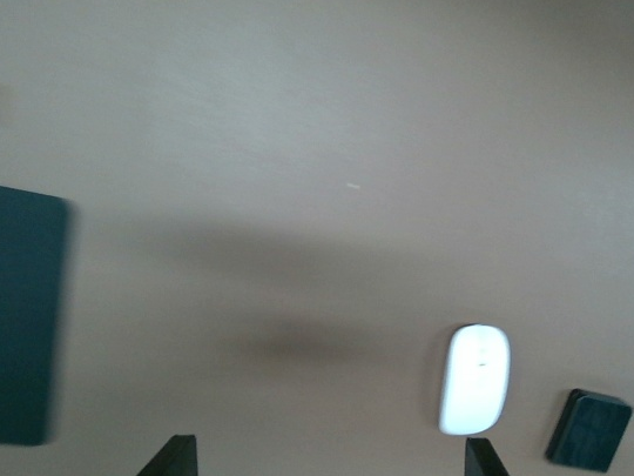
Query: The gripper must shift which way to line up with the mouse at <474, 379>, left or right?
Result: Right
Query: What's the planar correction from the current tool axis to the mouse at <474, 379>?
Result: Right 11.7 centimeters and down 5.8 centimeters
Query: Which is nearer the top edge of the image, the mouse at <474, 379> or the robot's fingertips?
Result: The mouse at <474, 379>
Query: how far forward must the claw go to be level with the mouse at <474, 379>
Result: 26.0 centimeters
